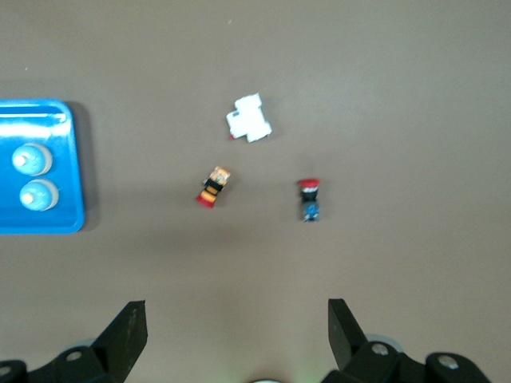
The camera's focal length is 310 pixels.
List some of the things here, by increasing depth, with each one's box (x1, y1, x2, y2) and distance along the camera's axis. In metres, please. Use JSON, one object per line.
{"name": "white toy figure", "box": [227, 93, 272, 143], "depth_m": 0.557}
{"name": "red and blue toy figure", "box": [299, 179, 320, 222], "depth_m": 0.572}
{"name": "orange and black toy figure", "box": [196, 167, 231, 208], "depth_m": 0.587}
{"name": "blue and white bottle", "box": [12, 144, 53, 176], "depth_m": 0.588}
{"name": "blue and white bottle", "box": [19, 180, 59, 211], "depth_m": 0.601}
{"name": "blue plastic tray", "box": [0, 100, 85, 234], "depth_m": 0.609}

